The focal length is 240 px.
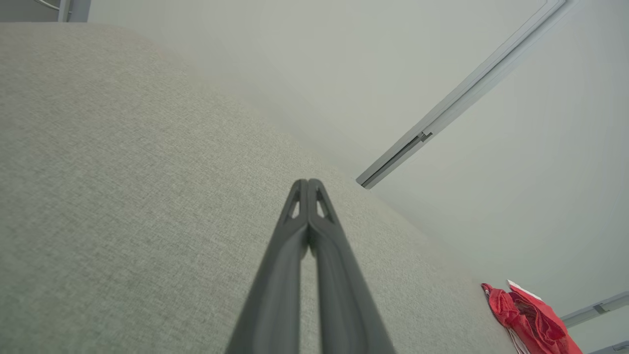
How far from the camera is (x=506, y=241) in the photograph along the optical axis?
0.840 meters

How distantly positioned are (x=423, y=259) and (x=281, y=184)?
29.1 centimetres

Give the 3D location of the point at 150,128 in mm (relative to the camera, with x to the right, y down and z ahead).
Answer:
(-167, -43, 245)

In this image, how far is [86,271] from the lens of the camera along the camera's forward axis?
141 millimetres

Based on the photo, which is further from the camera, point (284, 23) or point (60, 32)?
point (284, 23)

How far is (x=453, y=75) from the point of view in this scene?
0.625m

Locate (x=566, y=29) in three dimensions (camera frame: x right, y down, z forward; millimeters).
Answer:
(608, -339, 540)

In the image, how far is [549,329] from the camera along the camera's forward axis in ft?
1.328

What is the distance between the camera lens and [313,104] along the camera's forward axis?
28.58 inches

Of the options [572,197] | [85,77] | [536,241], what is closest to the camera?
[85,77]

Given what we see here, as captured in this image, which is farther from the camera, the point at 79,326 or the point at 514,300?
the point at 514,300

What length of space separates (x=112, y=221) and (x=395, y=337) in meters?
0.283

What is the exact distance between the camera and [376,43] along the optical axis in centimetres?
62.1

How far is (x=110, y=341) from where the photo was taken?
0.419 feet

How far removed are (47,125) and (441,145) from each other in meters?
0.810

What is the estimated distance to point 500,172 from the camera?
0.731 metres

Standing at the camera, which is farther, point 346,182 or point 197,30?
point 197,30

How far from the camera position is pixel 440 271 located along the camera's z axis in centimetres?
42.7

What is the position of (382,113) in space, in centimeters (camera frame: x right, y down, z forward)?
(20.3, -16.6, 70.3)

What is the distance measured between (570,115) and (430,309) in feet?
2.302

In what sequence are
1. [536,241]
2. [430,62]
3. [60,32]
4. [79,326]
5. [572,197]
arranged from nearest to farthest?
[79,326], [60,32], [430,62], [572,197], [536,241]

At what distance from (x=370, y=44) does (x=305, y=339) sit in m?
0.653

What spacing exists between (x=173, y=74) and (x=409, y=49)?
54.9 centimetres
